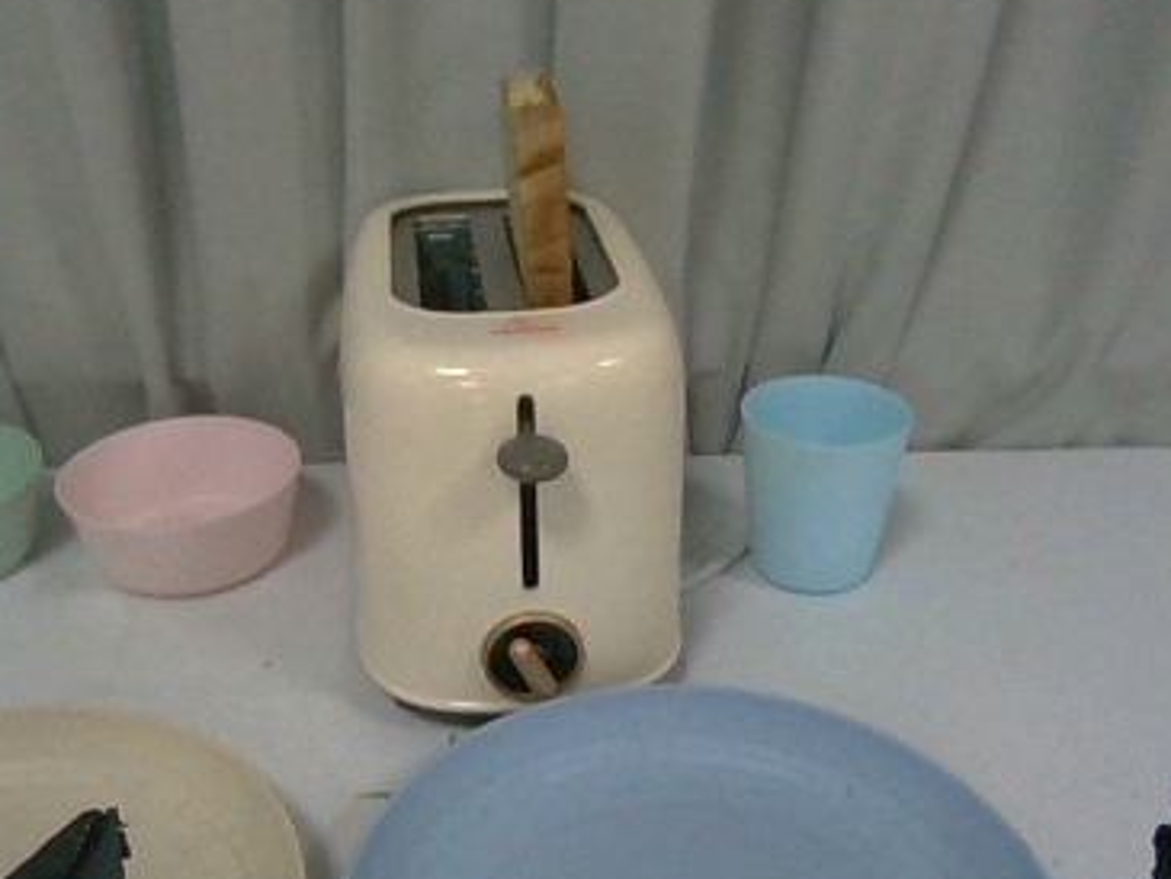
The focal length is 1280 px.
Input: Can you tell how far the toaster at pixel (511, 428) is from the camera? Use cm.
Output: Estimated at 45.2 cm.
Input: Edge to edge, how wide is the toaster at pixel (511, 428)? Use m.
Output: Somewhere near 0.128 m.
